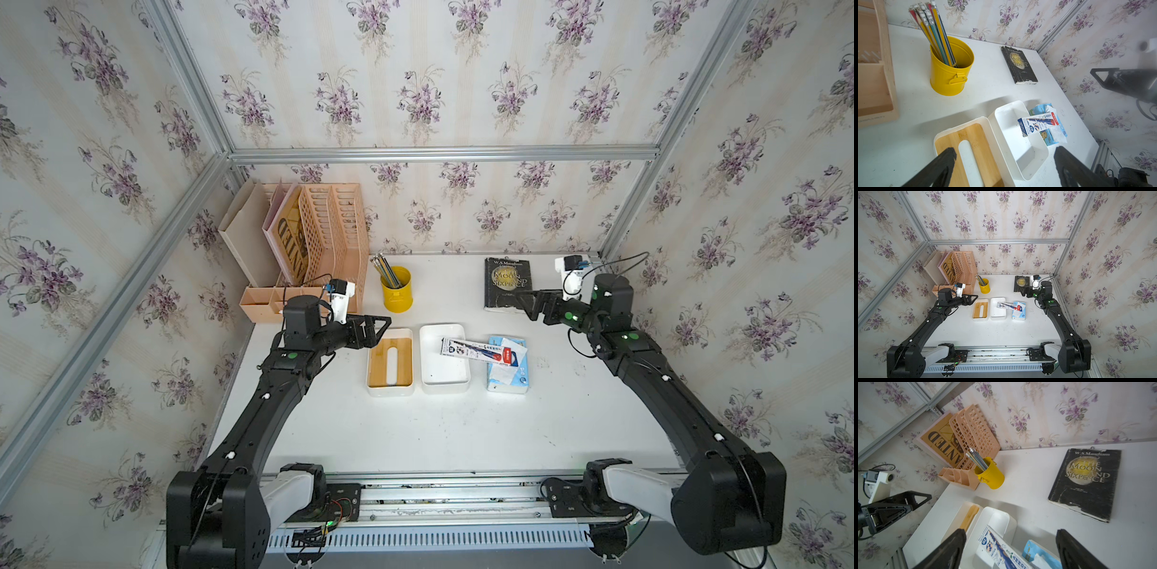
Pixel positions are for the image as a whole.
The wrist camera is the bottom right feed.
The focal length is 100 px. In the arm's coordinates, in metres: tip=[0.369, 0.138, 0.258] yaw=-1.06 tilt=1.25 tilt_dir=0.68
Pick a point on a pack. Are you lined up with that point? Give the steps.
Pack: pixel (1032, 550)
Going straight down, the gripper lands at: (1050, 560)
Gap right in the picture ≈ -0.038 m
Gap up in the picture ≈ 0.019 m
Picture right, in the arm's axes = (cos(yaw), sin(yaw)) = (cos(-1.06), sin(-1.06)) = (0.489, -0.872)
Picture up, in the arm's axes = (-sin(yaw), cos(yaw)) = (0.872, 0.489)
Move = gap right × picture right + gap up × picture up = -0.038 × (0.489, -0.872) + 0.019 × (0.872, 0.489) = (-0.002, 0.042) m
New position = tip + move = (0.369, 0.138) + (-0.002, 0.042) = (0.367, 0.180) m
Distance to move = √((-0.002)² + 0.042²) = 0.042 m
Lined up (within 0.02 m)? 0.042 ≥ 0.02, so no
